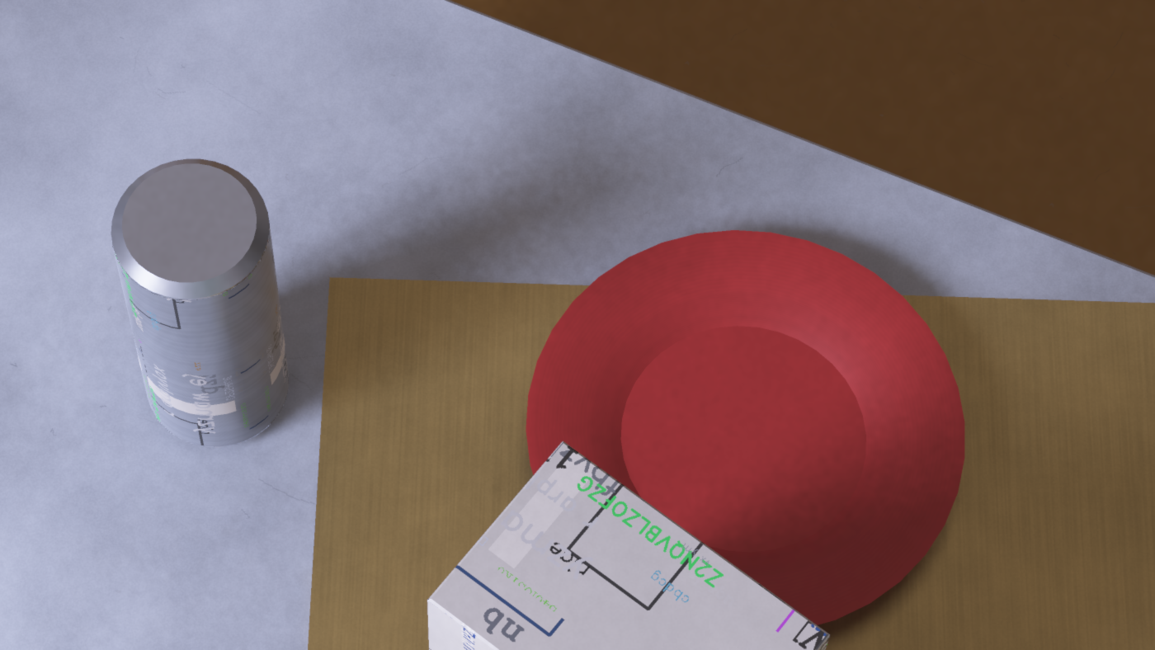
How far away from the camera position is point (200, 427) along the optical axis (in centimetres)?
112.2

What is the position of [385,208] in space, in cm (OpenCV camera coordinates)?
(-7.4, -4.5, 118.7)

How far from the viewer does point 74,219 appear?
1181 mm

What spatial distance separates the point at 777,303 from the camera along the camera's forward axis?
116.5 cm

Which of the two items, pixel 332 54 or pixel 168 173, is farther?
pixel 332 54

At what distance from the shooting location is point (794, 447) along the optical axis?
45.07 inches

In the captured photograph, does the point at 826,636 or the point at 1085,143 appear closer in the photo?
the point at 826,636

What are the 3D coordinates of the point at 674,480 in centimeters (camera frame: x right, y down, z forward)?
(3.6, 5.7, 113.8)

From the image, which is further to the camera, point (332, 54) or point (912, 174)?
point (912, 174)

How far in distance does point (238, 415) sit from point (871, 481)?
0.234 m

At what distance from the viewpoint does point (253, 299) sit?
1047mm

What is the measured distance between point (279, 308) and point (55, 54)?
0.609ft

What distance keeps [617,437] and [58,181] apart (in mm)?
240

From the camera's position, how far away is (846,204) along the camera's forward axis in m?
1.194

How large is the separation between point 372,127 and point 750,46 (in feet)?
2.870

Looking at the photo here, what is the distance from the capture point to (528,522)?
951 mm

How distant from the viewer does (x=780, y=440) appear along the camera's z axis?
3.759 feet
